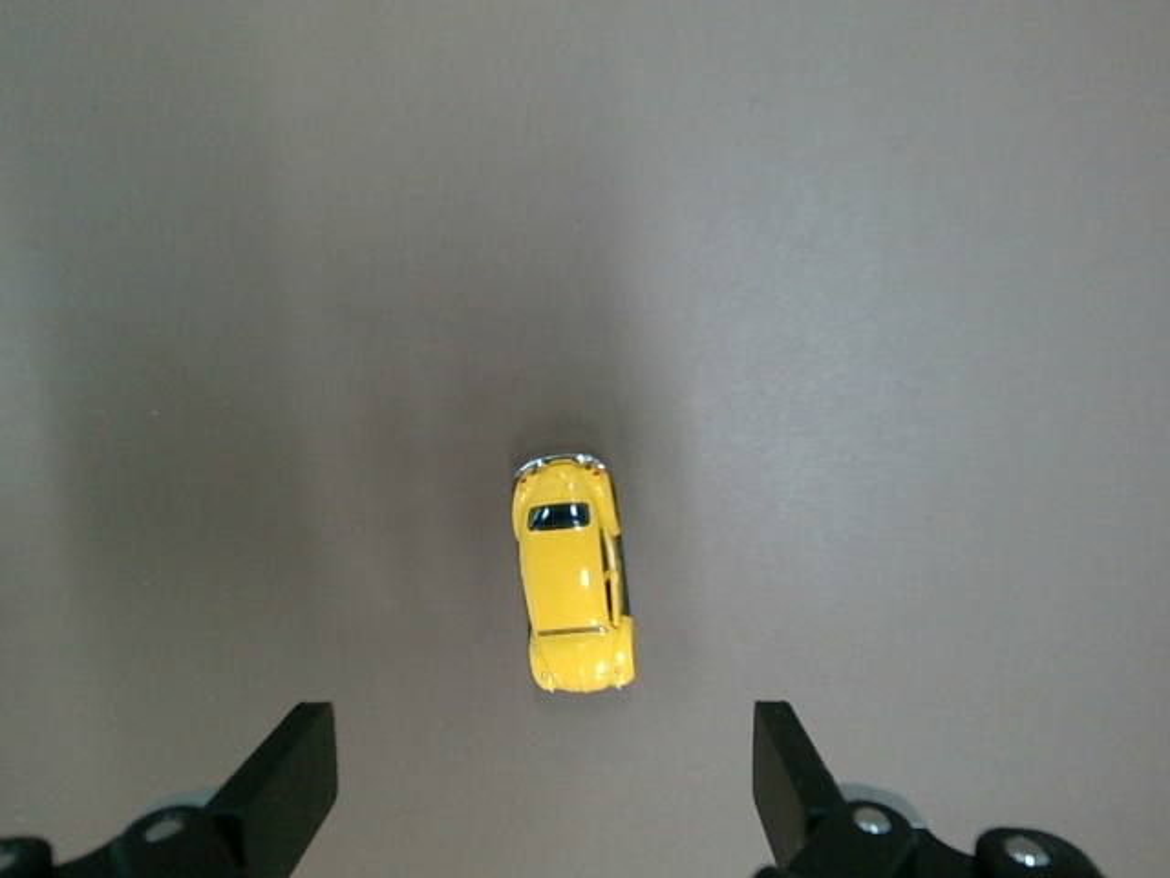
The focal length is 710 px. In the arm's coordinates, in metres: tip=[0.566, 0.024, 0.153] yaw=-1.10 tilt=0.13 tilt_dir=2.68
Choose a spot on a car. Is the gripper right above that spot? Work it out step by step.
Car: pixel (567, 525)
Where the gripper would land: (598, 545)
Offset right in the picture: about -0.012 m
Offset up in the picture: about 0.009 m
Picture right, in the arm's axes = (cos(yaw), sin(yaw)) = (cos(-1.10), sin(-1.10)) = (0.454, -0.891)
Picture up, in the arm's axes = (-sin(yaw), cos(yaw)) = (0.891, 0.454)
Move = offset right * picture right + offset up * picture up = -0.012 * (0.454, -0.891) + 0.009 * (0.891, 0.454) = (0.003, 0.015) m
New position = tip + move = (0.566, 0.024) + (0.003, 0.015) = (0.569, 0.039) m
Length of the move = sqrt(0.003^2 + 0.015^2) = 0.015 m
Lined up (within 0.02 m)? 0.015 < 0.02, so yes
